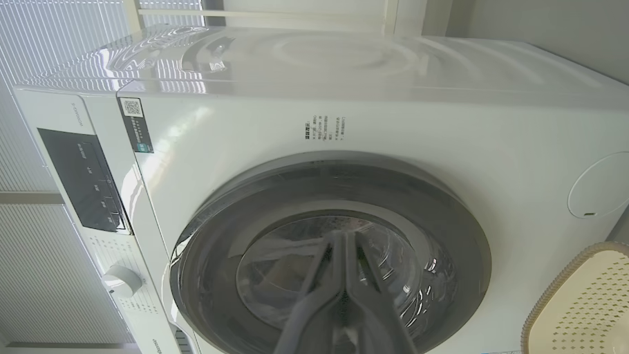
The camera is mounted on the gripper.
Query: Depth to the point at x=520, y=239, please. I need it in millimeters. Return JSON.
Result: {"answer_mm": 470}
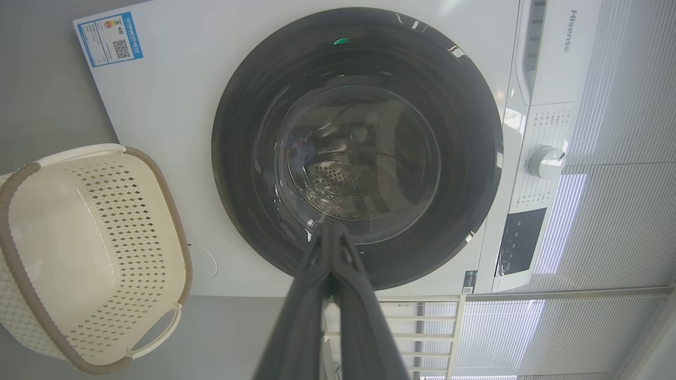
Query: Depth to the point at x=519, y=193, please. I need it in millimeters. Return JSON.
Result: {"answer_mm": 432}
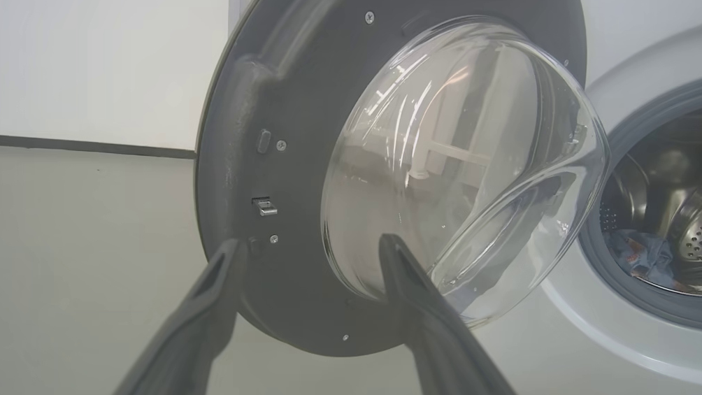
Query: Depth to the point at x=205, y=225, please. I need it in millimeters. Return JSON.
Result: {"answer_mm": 191}
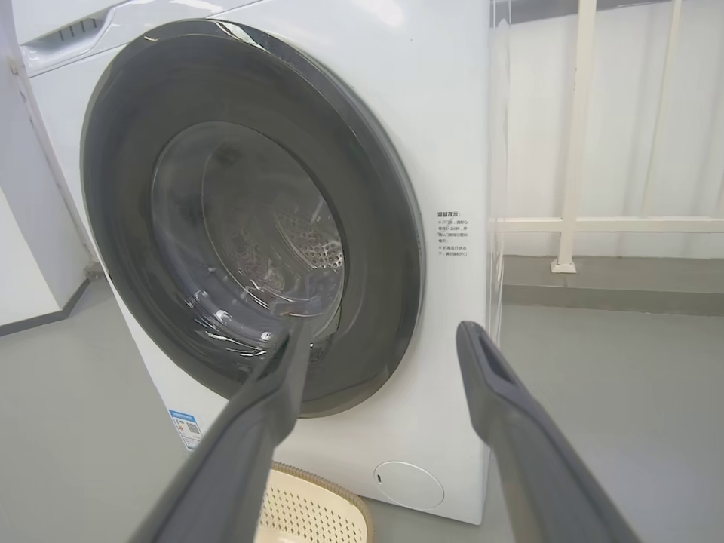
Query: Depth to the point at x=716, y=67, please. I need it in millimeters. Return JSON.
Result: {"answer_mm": 841}
